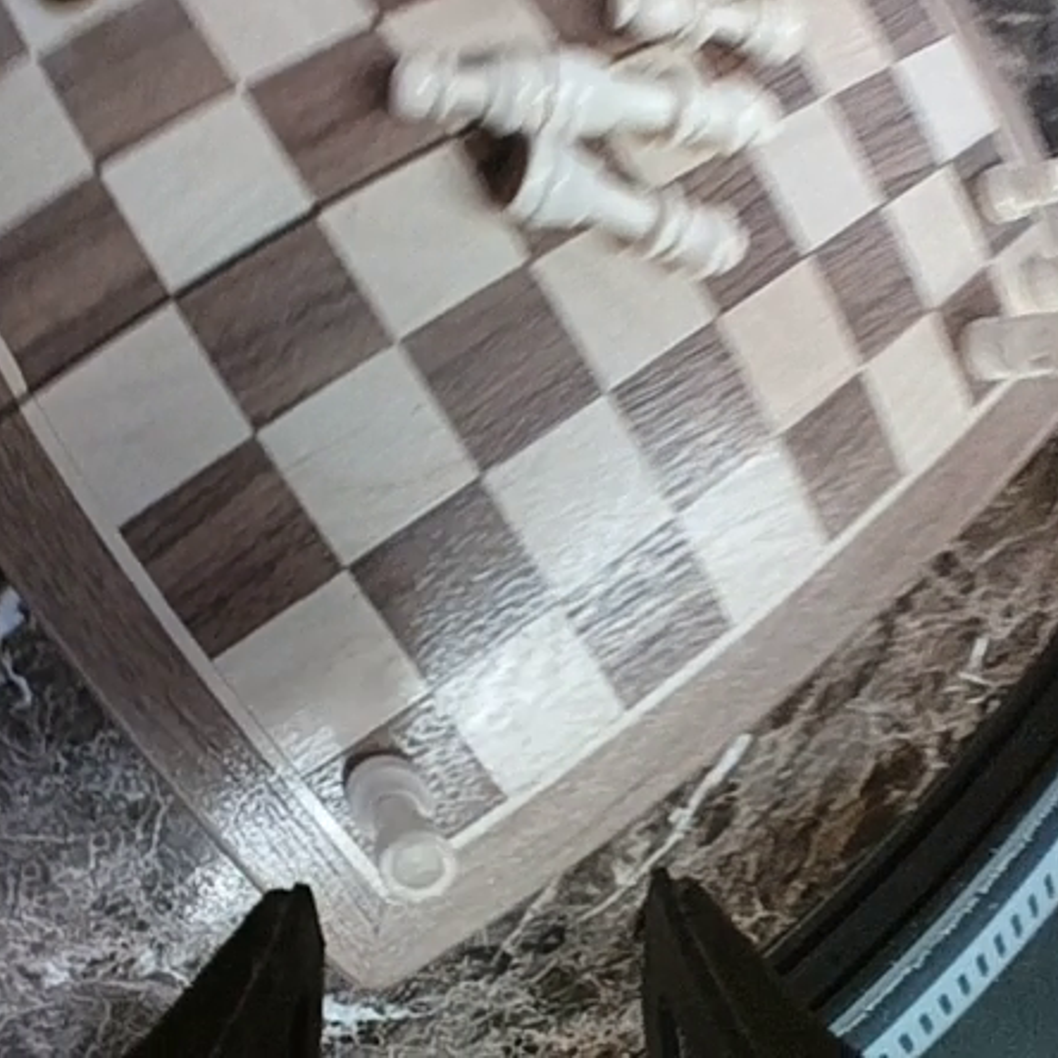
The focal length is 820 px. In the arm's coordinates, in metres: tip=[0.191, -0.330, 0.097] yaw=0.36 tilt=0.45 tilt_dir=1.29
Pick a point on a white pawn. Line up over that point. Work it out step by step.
White pawn: pixel (549, 187)
Where the gripper would land: (393, 756)
Offset right in the picture ≈ 0.028 m
Offset up in the picture ≈ 0.104 m
Picture right, in the arm's axes = (cos(yaw), sin(yaw)) = (cos(0.36), sin(0.36)) = (0.936, 0.352)
Picture up, in the arm's axes = (-sin(yaw), cos(yaw)) = (-0.352, 0.936)
Move = offset right × picture right + offset up × picture up = 0.028 × (0.936, 0.352) + 0.104 × (-0.352, 0.936) = (-0.010, 0.107) m
New position = tip + move = (0.191, -0.330) + (-0.010, 0.107) = (0.181, -0.223) m
Length of the move = √((-0.010)² + 0.107²) = 0.107 m
Lined up before moving (within 0.02 m)? 0.107 ≥ 0.02, so no
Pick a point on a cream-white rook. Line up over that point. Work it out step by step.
Cream-white rook: pixel (565, 94)
Where the gripper would land: (393, 756)
Offset right in the picture ≈ 0.032 m
Offset up in the picture ≈ 0.123 m
Picture right, in the arm's axes = (cos(yaw), sin(yaw)) = (cos(0.36), sin(0.36)) = (0.936, 0.352)
Picture up, in the arm's axes = (-sin(yaw), cos(yaw)) = (-0.352, 0.936)
Move = offset right × picture right + offset up × picture up = 0.032 × (0.936, 0.352) + 0.123 × (-0.352, 0.936) = (-0.013, 0.126) m
New position = tip + move = (0.191, -0.330) + (-0.013, 0.126) = (0.178, -0.204) m
Length of the move = √((-0.013)² + 0.126²) = 0.127 m
Lined up before moving (within 0.02 m)? 0.127 ≥ 0.02, so no
